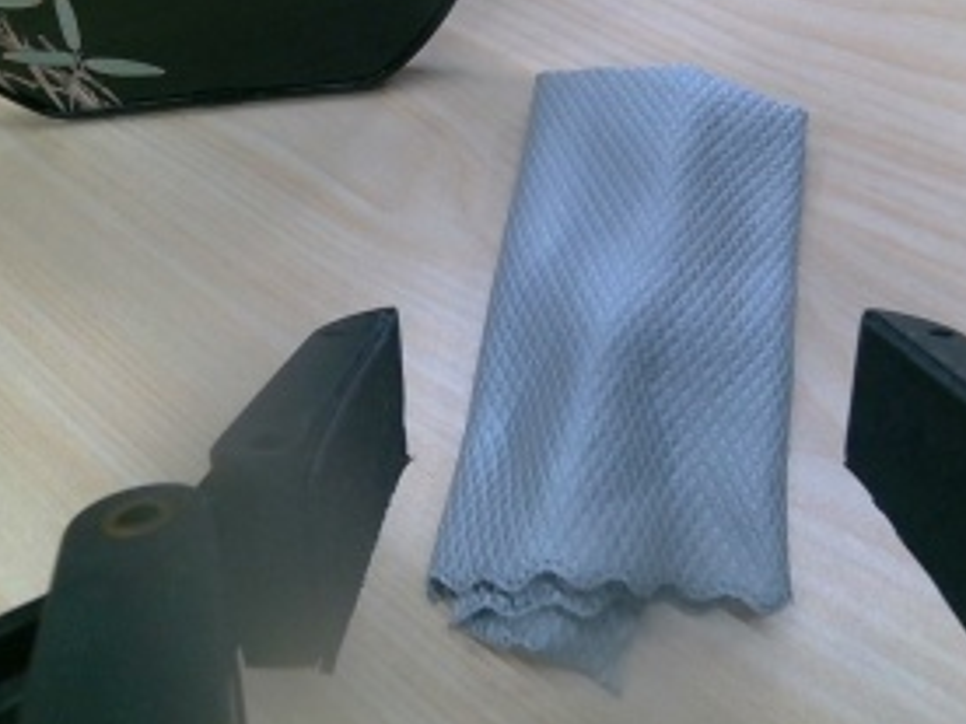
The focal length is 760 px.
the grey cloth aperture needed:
0.069 metres
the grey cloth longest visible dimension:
0.139 metres
